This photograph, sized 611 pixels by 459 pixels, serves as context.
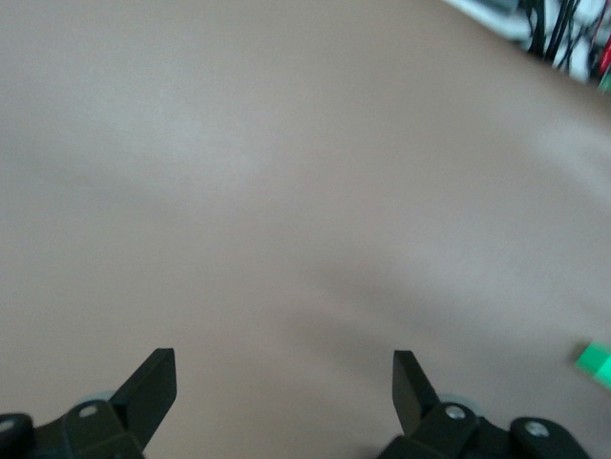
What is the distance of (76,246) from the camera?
45.4 centimetres

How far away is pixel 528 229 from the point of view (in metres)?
0.48

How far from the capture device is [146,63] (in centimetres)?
44.1

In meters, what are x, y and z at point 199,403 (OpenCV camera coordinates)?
(-0.140, 0.217, 0.472)

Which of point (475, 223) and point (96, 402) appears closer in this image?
point (96, 402)

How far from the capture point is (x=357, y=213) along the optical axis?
0.46 meters

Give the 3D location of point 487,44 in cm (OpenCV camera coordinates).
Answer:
(22.6, -23.8, 46.2)

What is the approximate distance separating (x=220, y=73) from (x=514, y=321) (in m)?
0.49

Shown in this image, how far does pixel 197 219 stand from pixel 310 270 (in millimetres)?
154

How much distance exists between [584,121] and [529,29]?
13.9cm

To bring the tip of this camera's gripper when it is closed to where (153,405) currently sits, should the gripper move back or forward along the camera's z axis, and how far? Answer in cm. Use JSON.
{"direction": "back", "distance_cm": 3.5}

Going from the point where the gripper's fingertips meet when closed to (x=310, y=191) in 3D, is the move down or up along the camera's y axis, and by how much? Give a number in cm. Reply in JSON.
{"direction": "up", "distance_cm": 11.4}

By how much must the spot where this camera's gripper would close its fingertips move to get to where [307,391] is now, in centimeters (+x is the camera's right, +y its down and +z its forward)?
(1.0, 14.1, 31.2)

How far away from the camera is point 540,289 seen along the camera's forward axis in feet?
1.59

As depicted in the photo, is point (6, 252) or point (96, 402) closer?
point (96, 402)

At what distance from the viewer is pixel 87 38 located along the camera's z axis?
43.9cm

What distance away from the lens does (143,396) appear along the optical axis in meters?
0.12

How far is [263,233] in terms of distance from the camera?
0.46m

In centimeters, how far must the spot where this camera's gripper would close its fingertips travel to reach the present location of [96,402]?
7.7

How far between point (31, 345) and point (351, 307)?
40.7cm

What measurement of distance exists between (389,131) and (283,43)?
6.61 inches

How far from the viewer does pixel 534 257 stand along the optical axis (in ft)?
1.57

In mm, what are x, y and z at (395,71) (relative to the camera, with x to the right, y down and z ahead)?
(107, -200, 454)

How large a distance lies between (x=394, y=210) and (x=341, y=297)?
12.9 cm
